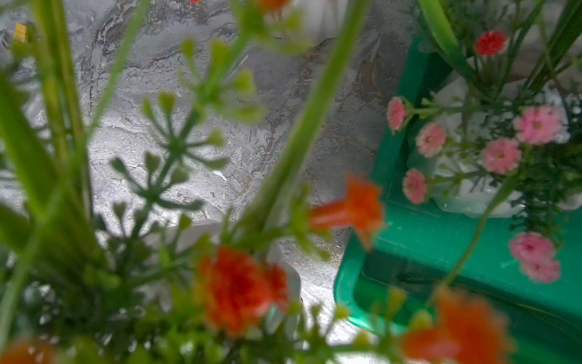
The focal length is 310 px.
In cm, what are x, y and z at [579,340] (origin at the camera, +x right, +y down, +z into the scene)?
(19.0, 10.0, 22.5)

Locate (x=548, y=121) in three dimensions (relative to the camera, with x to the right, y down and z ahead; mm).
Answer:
(76, -16, 105)

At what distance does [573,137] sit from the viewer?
0.12 meters

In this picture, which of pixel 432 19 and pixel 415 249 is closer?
pixel 432 19

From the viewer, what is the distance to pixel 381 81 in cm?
26.5

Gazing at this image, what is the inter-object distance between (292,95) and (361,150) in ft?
0.23

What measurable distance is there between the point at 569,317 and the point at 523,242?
17.4cm

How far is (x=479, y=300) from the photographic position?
0.772 feet

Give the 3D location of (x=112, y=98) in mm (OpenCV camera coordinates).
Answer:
(-172, -74, 290)

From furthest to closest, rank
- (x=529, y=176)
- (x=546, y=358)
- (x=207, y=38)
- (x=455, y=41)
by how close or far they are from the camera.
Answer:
1. (x=207, y=38)
2. (x=546, y=358)
3. (x=455, y=41)
4. (x=529, y=176)

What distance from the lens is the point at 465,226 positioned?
0.24 meters

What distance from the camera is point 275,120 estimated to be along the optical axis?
271 mm

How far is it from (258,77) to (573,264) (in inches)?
10.31

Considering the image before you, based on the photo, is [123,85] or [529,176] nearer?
[529,176]

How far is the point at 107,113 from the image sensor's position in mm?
289

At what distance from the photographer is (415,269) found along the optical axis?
0.797 feet

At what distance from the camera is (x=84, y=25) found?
304 mm

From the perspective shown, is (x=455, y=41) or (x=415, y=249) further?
(x=415, y=249)

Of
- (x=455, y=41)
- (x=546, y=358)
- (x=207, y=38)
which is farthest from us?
(x=207, y=38)

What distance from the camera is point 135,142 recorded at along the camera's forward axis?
282 mm

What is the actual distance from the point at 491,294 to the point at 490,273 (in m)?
0.01

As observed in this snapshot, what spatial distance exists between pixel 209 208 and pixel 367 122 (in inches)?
5.74
